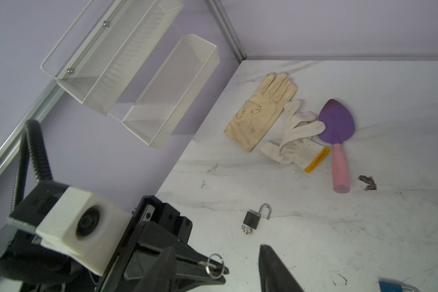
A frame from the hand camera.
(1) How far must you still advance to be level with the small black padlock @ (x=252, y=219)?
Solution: 24.6 centimeters.
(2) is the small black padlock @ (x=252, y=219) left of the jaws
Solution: No.
